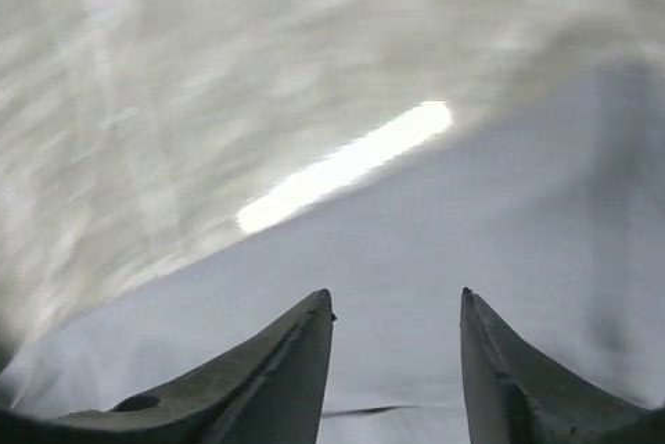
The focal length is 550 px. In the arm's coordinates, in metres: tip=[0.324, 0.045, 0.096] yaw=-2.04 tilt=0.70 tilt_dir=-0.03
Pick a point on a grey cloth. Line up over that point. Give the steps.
Grey cloth: at (585, 210)
Going straight down, the gripper lands at: (471, 236)
Gap right in the picture ≈ 0.044 m
Gap up in the picture ≈ 0.015 m
Picture right, in the arm's axes = (cos(yaw), sin(yaw)) = (cos(-2.04), sin(-2.04)) = (-0.452, -0.892)
Picture up, in the arm's axes = (-sin(yaw), cos(yaw)) = (0.892, -0.452)
Move = gap right × picture right + gap up × picture up = 0.044 × (-0.452, -0.892) + 0.015 × (0.892, -0.452) = (-0.007, -0.046) m
Target = tip + move = (0.324, 0.045) + (-0.007, -0.046) = (0.317, -0.001) m
Distance to move = √((-0.007)² + (-0.046)²) = 0.047 m
Lined up before the move (within 0.02 m)? 0.047 ≥ 0.02, so no
